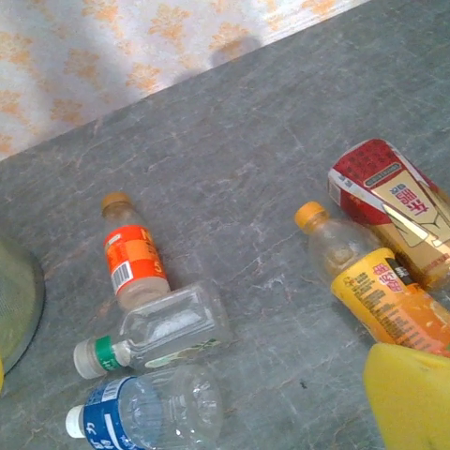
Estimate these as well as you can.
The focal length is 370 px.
> If the aim is to nudge the orange label at pixel column 133, row 258 so it ends up further from the orange juice bottle at pixel column 362, row 271, should the gripper contact the orange label at pixel column 133, row 258 on its right or left side from the camera's perspective?
[A] left
[B] right
[B]
> To reach the orange label at pixel column 133, row 258 starting at the orange juice bottle at pixel column 362, row 271, which would be the wrong way to move in the image, left or right?
[A] right
[B] left
[A]
